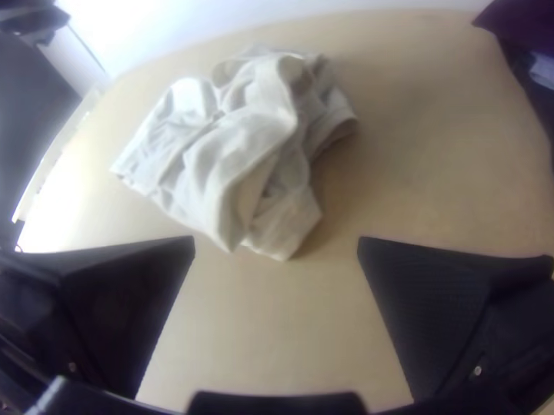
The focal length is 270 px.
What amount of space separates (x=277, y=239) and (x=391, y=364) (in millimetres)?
118

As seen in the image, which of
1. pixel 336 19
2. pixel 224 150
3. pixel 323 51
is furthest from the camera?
pixel 336 19

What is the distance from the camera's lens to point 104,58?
0.83 m

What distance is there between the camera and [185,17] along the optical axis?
22.16 inches

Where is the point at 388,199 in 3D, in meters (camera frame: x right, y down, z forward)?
(0.082, -0.005, 0.184)

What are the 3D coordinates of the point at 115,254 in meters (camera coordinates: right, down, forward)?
(-0.046, 0.015, 0.064)

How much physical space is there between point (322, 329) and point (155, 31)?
891 mm

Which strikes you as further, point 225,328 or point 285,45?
point 285,45

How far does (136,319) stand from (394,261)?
83 mm

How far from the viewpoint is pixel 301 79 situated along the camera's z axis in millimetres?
194

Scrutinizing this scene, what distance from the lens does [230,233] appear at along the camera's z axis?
173 mm

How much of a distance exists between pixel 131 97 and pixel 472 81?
647mm

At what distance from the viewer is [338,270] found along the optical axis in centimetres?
17.5

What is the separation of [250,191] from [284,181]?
0.087 ft

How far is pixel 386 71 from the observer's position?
0.802 ft

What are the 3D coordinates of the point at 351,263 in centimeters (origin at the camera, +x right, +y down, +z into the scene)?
(5.0, 3.9, 17.4)

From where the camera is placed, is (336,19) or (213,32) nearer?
(336,19)

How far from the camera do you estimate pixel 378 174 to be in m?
0.20

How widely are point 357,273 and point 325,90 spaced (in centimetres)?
17.7

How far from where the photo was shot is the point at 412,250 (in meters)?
0.07

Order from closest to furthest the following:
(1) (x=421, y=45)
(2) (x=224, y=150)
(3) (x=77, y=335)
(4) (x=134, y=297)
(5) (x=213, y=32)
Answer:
(3) (x=77, y=335) → (4) (x=134, y=297) → (2) (x=224, y=150) → (1) (x=421, y=45) → (5) (x=213, y=32)

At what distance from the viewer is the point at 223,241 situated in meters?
0.17

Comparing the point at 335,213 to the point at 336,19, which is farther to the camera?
the point at 336,19
